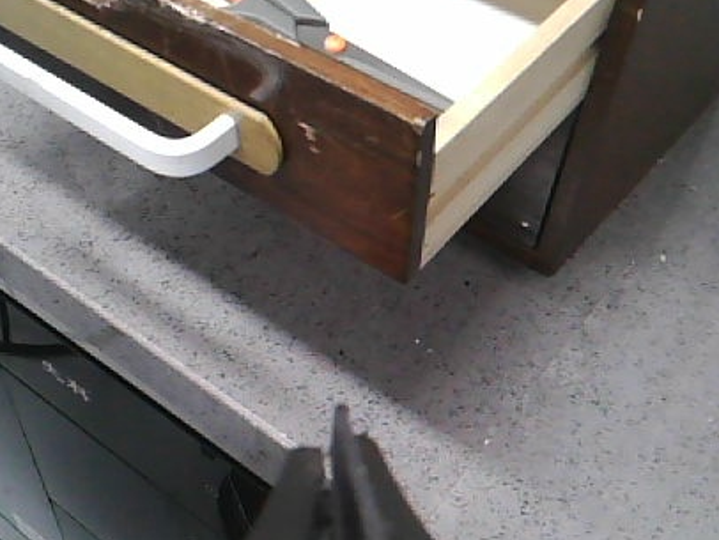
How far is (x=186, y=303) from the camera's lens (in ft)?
1.493

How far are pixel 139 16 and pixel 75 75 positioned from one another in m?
0.065

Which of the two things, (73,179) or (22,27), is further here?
(73,179)

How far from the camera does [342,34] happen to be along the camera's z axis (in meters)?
0.418

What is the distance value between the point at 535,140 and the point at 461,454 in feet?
0.475

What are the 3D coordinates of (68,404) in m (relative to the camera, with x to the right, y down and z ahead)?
(-0.214, 0.099, 0.633)

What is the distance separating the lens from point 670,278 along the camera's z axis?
19.24 inches

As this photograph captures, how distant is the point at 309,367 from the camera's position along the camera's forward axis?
0.431 metres

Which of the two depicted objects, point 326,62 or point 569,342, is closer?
point 326,62

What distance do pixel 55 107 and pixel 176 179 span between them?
0.599 ft

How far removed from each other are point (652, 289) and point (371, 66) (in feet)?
0.672

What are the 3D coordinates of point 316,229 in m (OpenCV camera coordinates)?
(-0.017, -0.016, 0.341)

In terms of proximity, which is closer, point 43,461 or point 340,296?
point 340,296

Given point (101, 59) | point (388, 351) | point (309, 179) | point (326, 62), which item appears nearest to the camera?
point (326, 62)

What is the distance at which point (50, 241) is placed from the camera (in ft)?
1.569

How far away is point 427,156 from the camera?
0.281 metres

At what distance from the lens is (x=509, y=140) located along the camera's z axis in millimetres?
343

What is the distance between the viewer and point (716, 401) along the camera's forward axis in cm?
43.4

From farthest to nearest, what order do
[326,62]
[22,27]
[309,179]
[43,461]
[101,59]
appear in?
[43,461] → [22,27] → [101,59] → [309,179] → [326,62]

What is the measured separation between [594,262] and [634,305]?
34mm

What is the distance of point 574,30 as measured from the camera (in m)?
0.342

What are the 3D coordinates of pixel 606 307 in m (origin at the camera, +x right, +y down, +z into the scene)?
(0.131, 0.020, 0.470)

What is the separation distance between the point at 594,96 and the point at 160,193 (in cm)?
25.2
